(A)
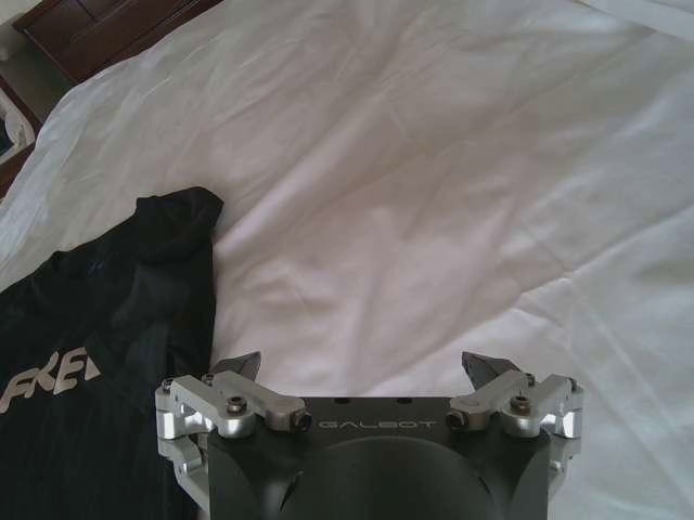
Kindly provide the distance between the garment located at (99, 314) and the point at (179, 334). 7.5 inches.
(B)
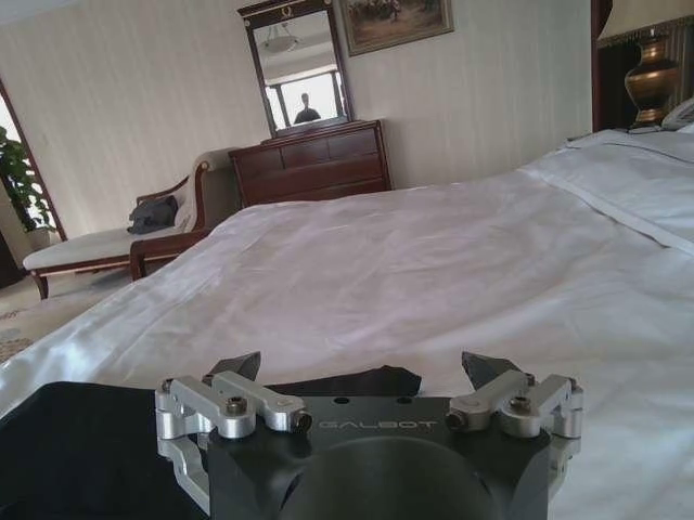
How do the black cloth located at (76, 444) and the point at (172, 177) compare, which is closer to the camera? The black cloth located at (76, 444).
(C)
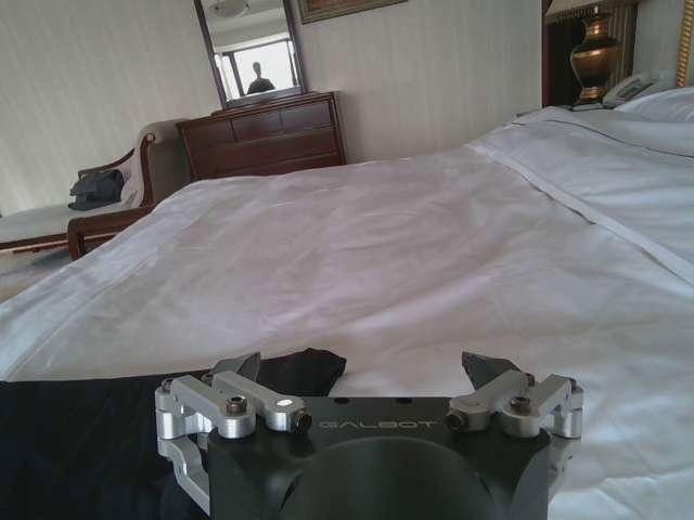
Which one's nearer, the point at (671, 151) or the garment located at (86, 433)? The garment located at (86, 433).
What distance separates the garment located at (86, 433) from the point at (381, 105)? 131.3 inches.
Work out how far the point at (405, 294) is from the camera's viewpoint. 23.2 inches.
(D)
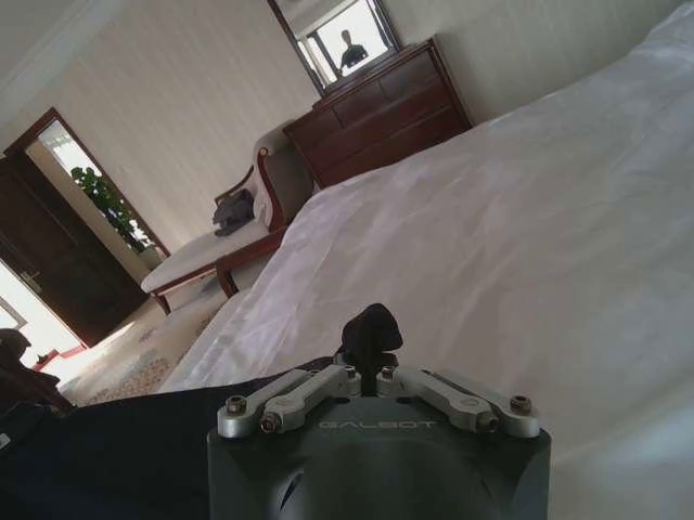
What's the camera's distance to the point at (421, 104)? 107.7 inches.
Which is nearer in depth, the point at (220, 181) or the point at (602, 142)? The point at (602, 142).
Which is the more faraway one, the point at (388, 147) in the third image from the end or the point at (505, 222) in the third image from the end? The point at (388, 147) in the third image from the end.
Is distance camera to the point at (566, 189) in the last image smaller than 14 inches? No.
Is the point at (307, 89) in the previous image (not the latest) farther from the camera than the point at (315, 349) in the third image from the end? Yes.
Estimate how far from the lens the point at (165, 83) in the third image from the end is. 140.8 inches.
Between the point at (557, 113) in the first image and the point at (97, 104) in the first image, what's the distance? 47.8 inches.
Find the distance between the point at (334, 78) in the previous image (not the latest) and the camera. 130.6 inches.
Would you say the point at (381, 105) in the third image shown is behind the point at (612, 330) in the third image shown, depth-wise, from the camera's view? Yes.
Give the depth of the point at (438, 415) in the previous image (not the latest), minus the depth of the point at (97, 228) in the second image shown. -157.1 inches.
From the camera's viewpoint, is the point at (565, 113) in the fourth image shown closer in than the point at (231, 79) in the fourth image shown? Yes.
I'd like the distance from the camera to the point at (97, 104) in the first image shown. 45.2 inches.
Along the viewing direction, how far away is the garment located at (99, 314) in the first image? 19.0 inches.
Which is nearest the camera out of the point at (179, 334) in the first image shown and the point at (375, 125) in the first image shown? The point at (179, 334) in the first image shown.
